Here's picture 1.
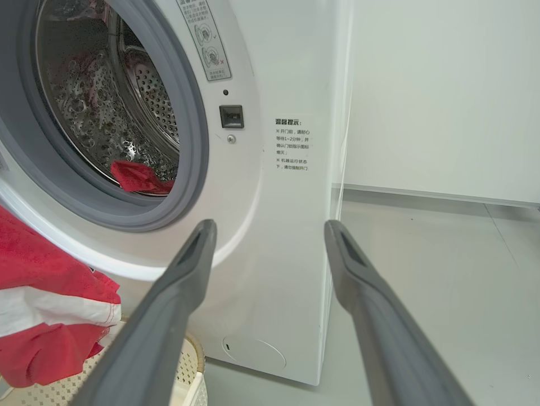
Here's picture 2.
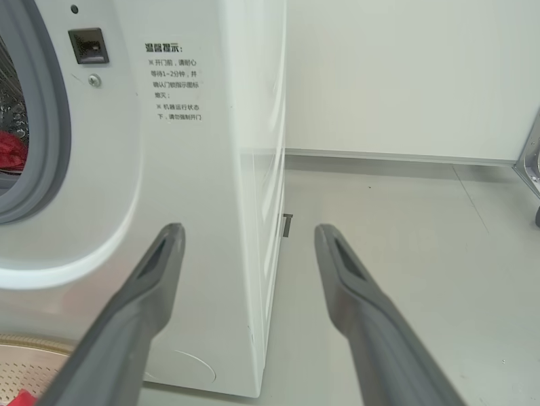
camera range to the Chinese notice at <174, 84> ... 18.3 centimeters
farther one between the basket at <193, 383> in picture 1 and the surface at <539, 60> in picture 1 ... The surface at <539, 60> in picture 1
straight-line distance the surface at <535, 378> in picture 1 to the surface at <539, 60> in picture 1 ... 62.7 centimeters
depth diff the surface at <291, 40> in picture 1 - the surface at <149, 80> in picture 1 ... -43.1 centimeters
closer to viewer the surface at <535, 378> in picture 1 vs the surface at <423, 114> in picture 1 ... The surface at <535, 378> in picture 1
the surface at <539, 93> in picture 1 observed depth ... 61.7 centimeters
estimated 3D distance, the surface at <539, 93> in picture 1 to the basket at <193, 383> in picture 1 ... 88.8 centimeters
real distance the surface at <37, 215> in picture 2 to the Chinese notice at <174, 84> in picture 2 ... 20.3 centimeters
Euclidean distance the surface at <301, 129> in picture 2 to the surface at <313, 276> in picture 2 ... 37.4 centimeters
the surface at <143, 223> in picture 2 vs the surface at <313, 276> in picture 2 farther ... The surface at <313, 276> in picture 2
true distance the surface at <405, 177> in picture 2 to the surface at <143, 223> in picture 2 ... 78.6 centimeters
